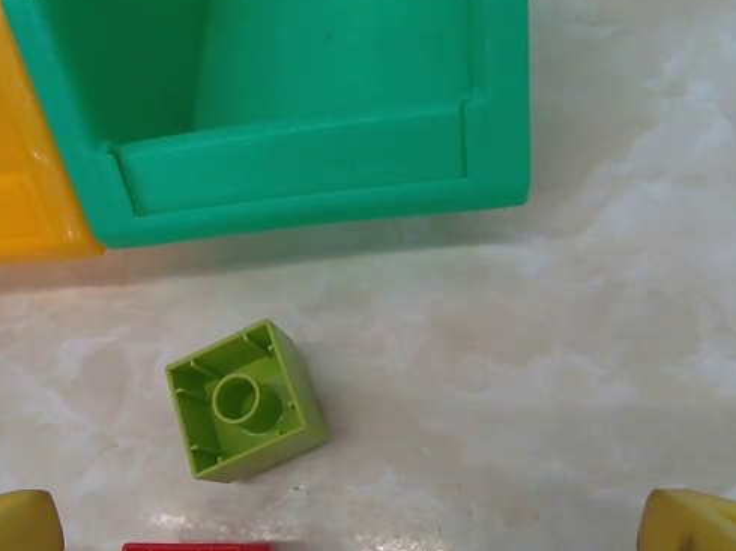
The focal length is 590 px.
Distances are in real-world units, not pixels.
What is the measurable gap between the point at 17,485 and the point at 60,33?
0.440ft

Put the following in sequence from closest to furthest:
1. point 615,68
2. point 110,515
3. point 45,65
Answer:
point 45,65 → point 110,515 → point 615,68

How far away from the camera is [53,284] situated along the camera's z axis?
8.07 inches

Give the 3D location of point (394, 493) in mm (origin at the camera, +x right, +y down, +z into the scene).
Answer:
(7, 57, 153)

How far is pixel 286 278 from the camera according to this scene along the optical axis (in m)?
0.186

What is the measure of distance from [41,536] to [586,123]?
0.575 ft

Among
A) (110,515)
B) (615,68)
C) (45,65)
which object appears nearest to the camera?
(45,65)

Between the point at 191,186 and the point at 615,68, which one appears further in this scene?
the point at 615,68

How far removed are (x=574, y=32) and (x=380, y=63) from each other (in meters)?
0.065

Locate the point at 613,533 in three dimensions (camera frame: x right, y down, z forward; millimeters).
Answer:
(58, 62, 139)

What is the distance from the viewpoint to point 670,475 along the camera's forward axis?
0.142m

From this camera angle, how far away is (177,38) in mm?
206

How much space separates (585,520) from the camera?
0.142 meters

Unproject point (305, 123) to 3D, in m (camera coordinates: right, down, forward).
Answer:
(-0.016, -0.038, 0.149)

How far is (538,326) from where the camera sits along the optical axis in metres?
0.163

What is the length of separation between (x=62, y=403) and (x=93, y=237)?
59 millimetres

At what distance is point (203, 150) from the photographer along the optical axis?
0.153 meters

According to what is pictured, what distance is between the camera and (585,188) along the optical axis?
0.578 ft

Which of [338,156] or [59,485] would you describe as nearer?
[338,156]

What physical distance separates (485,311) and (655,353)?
0.045 metres

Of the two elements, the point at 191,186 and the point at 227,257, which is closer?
the point at 191,186

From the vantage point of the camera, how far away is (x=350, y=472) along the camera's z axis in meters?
0.158

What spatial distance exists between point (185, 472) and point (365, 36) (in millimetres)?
159
